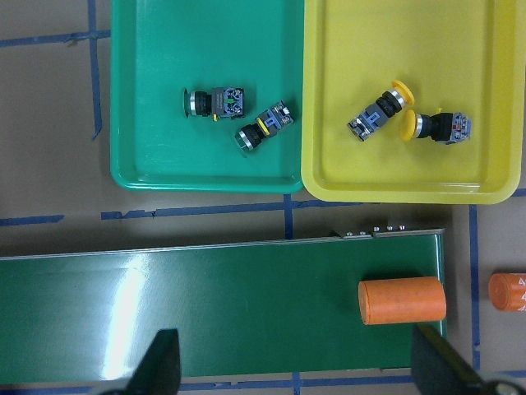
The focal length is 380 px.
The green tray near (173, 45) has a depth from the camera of nineteen inches.
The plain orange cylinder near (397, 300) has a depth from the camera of sixteen inches.
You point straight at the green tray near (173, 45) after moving five inches left and eight inches up.
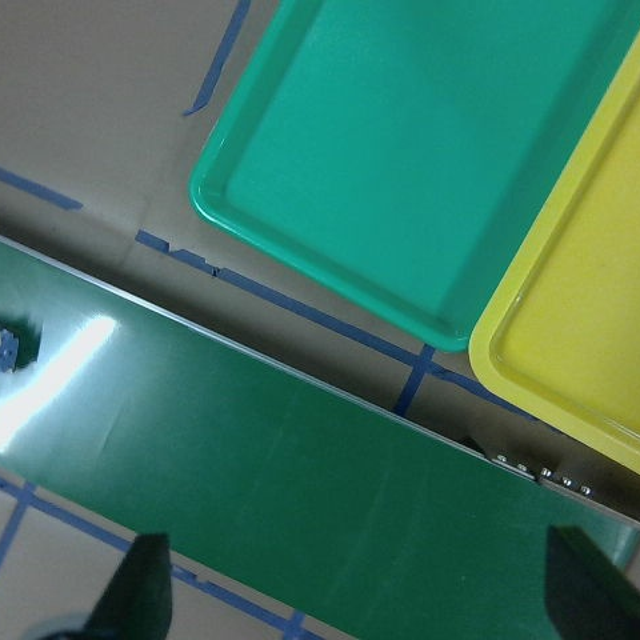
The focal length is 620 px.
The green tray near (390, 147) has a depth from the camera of nineteen inches.
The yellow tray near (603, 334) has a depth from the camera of nineteen inches.
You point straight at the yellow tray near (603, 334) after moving eight inches right and zero inches up.
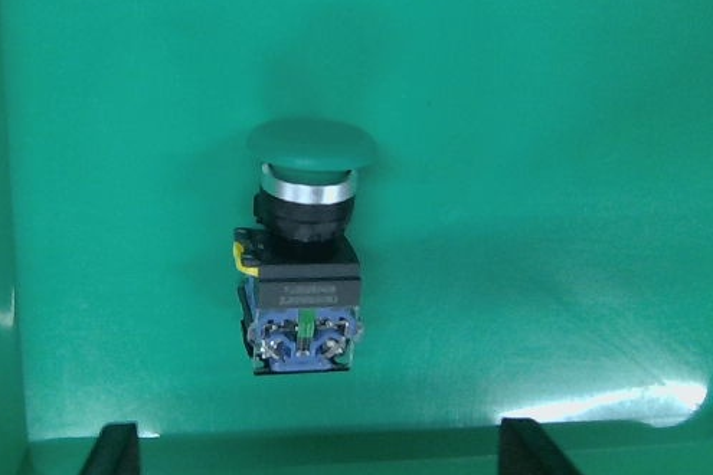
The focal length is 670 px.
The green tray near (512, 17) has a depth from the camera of eight inches.
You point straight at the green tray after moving three inches right and four inches up.
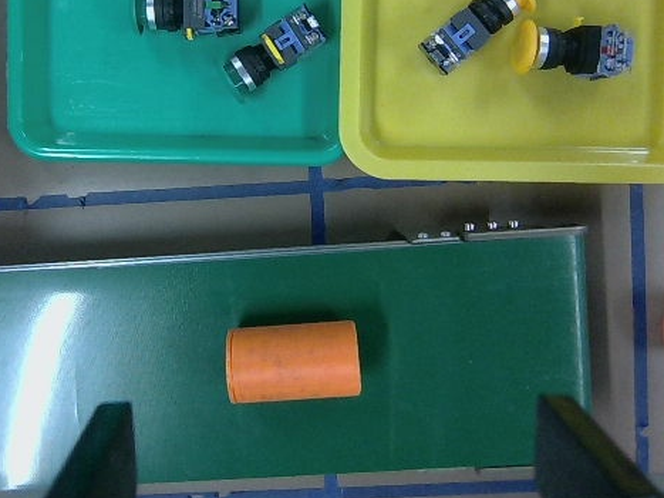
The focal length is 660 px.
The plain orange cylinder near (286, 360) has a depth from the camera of sixteen inches.
